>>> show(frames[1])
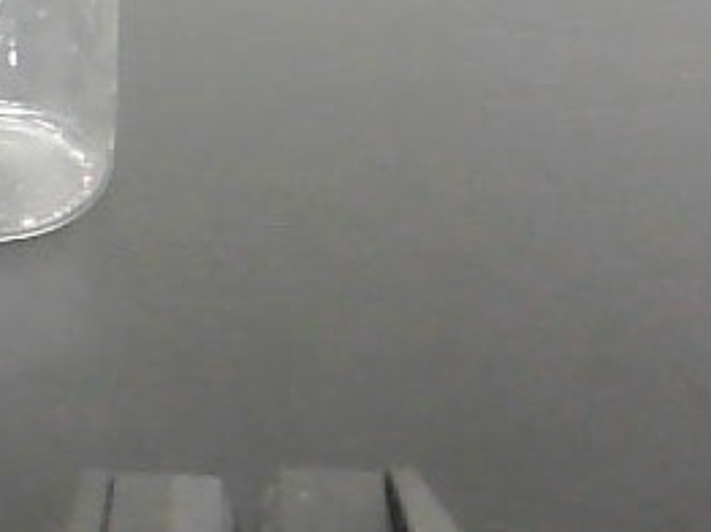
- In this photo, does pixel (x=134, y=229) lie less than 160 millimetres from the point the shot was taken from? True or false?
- False.
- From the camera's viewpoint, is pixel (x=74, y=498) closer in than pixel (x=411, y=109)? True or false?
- True.
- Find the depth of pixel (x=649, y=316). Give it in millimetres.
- 329 millimetres.
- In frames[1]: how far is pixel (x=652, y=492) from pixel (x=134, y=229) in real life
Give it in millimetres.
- 137 millimetres.
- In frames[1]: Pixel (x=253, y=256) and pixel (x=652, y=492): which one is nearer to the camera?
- Pixel (x=652, y=492).
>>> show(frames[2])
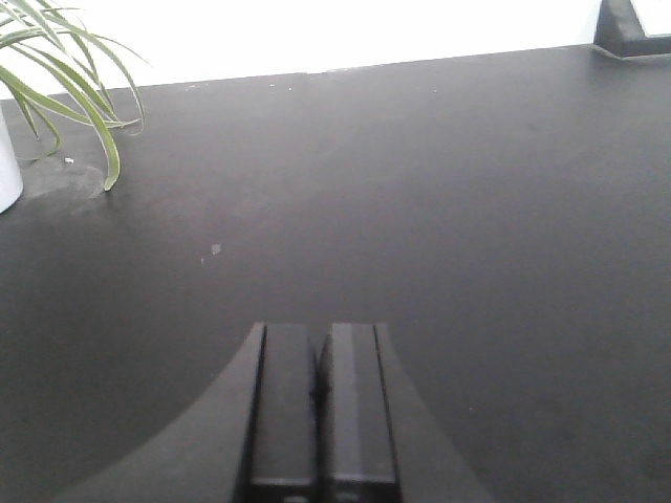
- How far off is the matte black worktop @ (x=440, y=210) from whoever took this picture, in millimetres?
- 427 millimetres.
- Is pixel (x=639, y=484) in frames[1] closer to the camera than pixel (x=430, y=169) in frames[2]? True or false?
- True.
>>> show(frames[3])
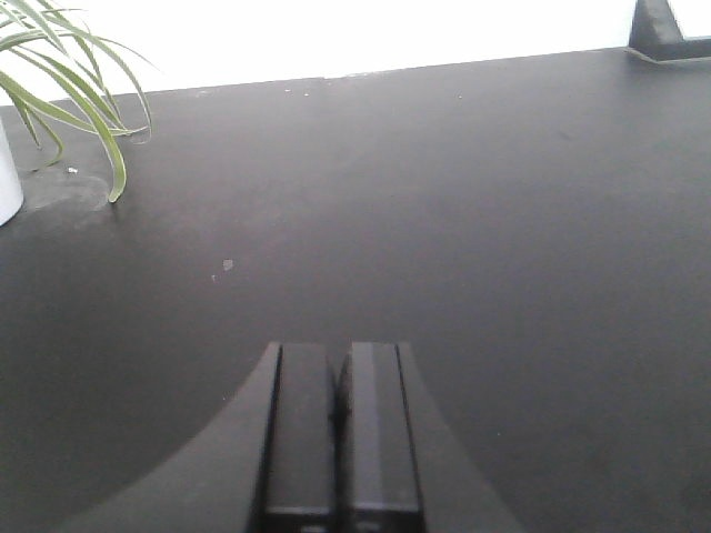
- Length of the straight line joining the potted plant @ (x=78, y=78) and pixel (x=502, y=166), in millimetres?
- 426 millimetres.
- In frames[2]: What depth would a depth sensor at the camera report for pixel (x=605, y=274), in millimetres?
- 340 millimetres.
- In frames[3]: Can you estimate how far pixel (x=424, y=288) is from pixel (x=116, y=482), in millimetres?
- 208 millimetres.
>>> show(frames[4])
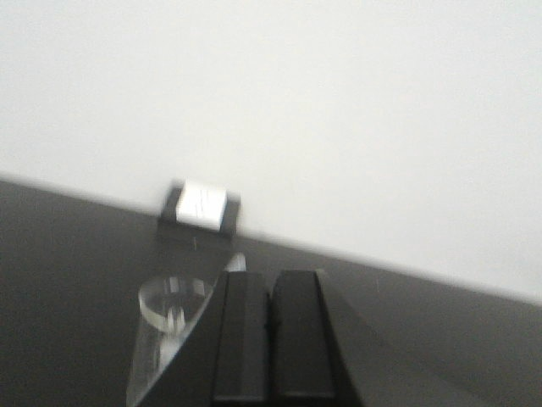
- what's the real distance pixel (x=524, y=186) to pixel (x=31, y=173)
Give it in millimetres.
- 1020 millimetres.
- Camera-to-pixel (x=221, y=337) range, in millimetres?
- 86 millimetres.
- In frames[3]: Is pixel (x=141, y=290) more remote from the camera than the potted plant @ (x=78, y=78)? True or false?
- False.
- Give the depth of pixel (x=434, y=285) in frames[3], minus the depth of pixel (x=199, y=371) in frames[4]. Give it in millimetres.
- 288 millimetres.
